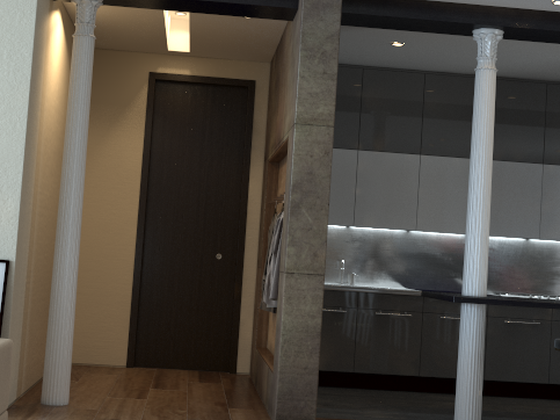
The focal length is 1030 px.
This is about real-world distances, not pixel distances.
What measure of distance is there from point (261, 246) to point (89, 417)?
3.03 m

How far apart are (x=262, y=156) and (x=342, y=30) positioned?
1.92 m

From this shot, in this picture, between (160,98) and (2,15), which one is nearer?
(2,15)

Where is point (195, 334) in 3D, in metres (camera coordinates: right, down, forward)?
(-0.81, 1.19, 9.84)

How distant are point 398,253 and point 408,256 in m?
0.11

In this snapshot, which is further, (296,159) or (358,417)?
(358,417)

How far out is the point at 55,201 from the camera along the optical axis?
8456 mm

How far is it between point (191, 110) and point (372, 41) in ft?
6.94

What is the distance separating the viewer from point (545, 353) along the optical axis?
9.37 m

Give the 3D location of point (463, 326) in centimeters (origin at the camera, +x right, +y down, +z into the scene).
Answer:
(133, 84, 747)

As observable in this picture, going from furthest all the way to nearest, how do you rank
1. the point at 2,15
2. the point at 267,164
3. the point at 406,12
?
the point at 267,164 → the point at 406,12 → the point at 2,15

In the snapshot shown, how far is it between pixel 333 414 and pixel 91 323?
9.97 ft

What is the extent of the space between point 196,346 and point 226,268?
79 centimetres

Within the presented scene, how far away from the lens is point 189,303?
9852mm

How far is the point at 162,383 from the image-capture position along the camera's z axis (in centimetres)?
872

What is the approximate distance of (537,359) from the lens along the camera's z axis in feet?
30.7

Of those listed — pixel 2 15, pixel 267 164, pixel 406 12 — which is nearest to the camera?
pixel 2 15

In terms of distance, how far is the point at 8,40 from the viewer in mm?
6822

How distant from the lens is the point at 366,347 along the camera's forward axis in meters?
9.23

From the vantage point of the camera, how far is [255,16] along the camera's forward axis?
25.0 ft

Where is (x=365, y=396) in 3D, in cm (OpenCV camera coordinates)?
(73, 158, 877)

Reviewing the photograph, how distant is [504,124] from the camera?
32.3ft

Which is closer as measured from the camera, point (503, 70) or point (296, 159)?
point (296, 159)
